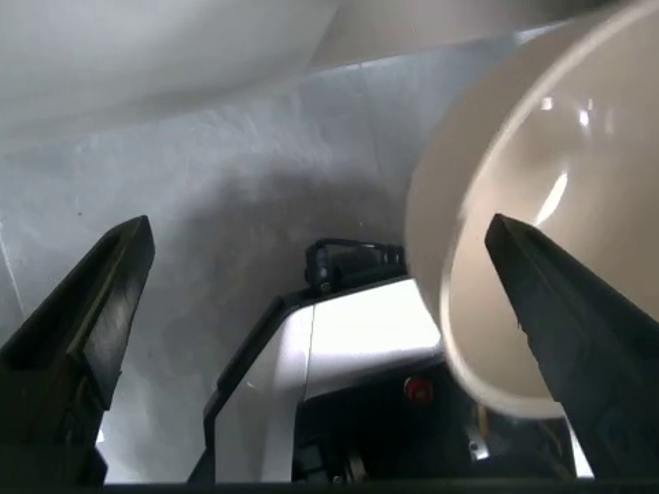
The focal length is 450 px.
Out of the point at x=349, y=262 and the point at x=400, y=69, closest to the camera is the point at x=349, y=262.
The photo places the point at x=147, y=380 at a depth of 662 mm.
From the lens, the point at x=364, y=408 is about 483 mm away.
